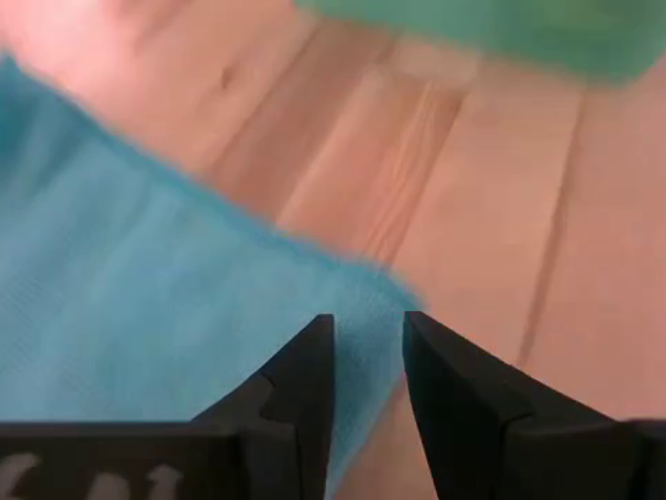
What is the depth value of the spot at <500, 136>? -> 17.8 centimeters
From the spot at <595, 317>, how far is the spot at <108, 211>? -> 16.7 centimeters
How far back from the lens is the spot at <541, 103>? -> 18.7 centimeters
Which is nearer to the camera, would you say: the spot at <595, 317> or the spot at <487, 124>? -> The spot at <595, 317>
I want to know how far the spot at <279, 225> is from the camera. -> 16.0 centimeters
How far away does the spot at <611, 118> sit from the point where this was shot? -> 18.0 centimeters
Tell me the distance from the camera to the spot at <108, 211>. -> 16.2 centimeters
